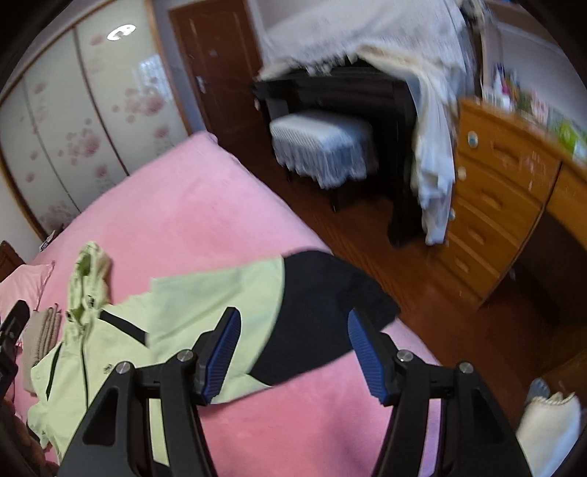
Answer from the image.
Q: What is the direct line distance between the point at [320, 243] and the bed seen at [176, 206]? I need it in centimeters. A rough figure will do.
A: About 44 centimeters.
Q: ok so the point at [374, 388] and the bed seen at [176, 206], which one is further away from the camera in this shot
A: the bed seen at [176, 206]
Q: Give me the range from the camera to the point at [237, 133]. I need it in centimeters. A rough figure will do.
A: Around 246 centimeters.
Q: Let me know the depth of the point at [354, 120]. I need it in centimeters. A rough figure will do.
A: 100 centimeters from the camera.
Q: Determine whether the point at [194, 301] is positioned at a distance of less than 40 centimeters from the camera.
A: yes
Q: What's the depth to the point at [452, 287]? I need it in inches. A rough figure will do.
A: Estimated at 31 inches.
